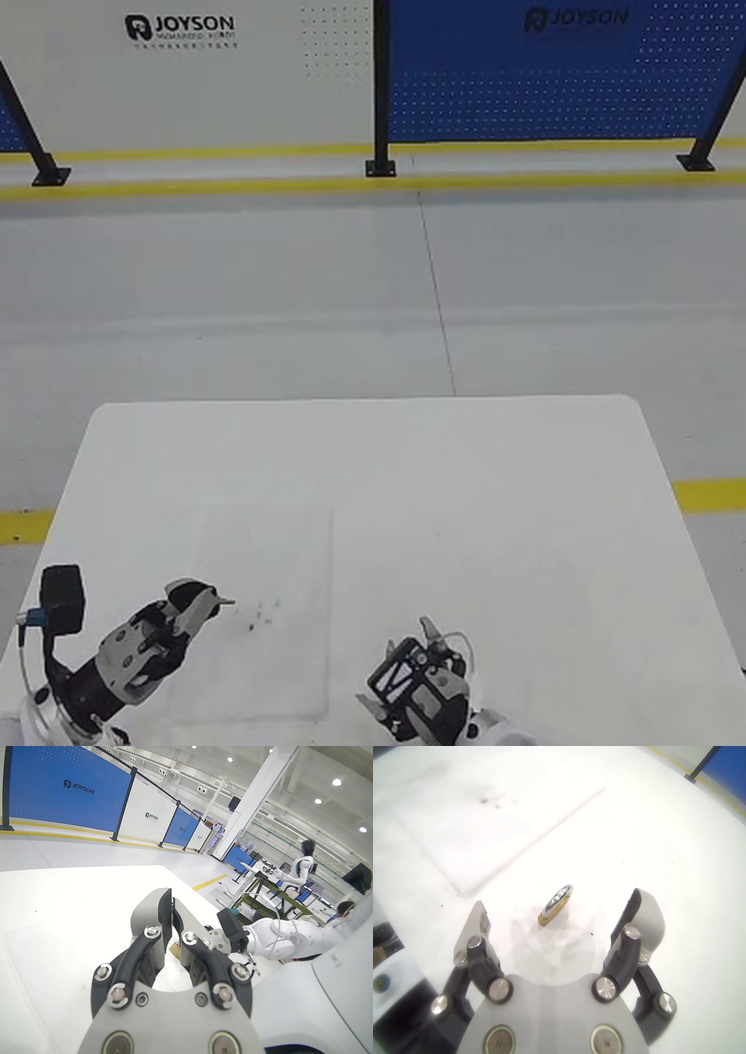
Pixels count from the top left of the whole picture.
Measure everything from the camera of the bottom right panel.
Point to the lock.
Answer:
(554, 909)

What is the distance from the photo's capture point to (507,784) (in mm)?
235

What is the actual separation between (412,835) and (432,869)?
7.0 centimetres

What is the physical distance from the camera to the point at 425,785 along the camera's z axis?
218 mm

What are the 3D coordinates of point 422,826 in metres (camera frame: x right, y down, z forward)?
(-0.194, -0.100, 0.192)

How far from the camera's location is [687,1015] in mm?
150

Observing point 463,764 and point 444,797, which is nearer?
point 444,797

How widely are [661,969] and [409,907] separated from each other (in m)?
0.316

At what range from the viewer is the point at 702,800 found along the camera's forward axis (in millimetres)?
268

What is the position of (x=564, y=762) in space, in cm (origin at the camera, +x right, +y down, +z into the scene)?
(1.8, -26.6, 26.7)

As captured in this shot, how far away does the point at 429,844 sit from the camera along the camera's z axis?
18.5 centimetres

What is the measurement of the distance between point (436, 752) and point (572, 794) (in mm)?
300

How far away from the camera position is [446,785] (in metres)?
0.222

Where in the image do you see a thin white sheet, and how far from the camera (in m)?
(489,834), 0.199 m

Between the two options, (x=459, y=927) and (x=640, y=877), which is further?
(x=640, y=877)

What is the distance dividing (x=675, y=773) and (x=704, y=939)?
370mm

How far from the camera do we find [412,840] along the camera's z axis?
184 millimetres

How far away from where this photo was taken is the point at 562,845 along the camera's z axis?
0.206 metres

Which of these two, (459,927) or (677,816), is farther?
(677,816)
